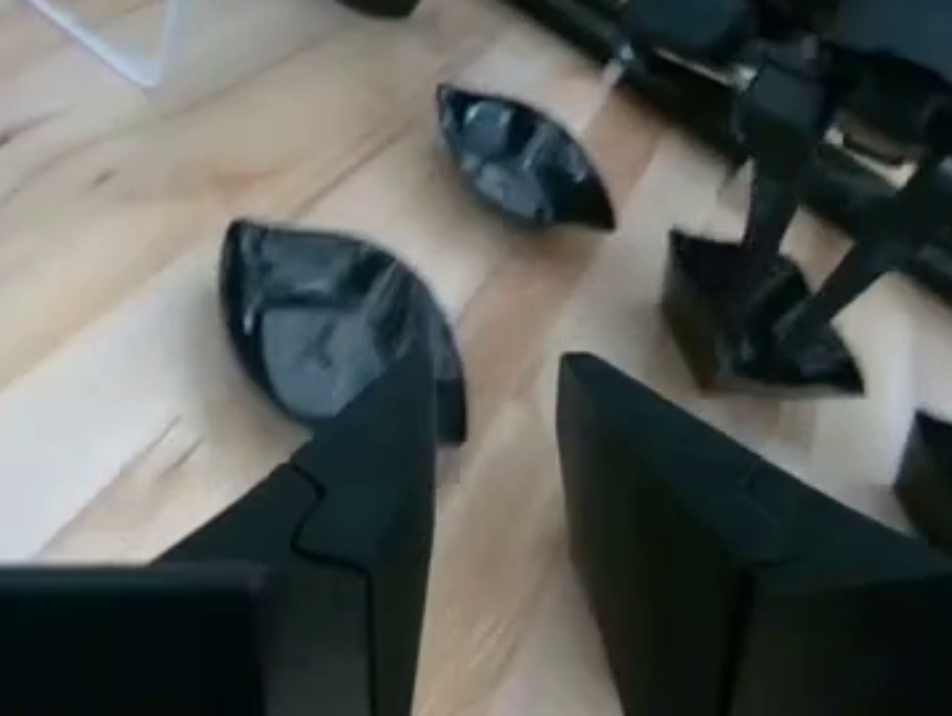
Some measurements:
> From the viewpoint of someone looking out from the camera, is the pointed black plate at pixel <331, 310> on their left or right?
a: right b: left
b
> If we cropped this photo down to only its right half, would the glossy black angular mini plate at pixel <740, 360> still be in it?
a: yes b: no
a
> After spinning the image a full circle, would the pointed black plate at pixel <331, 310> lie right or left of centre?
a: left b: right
a
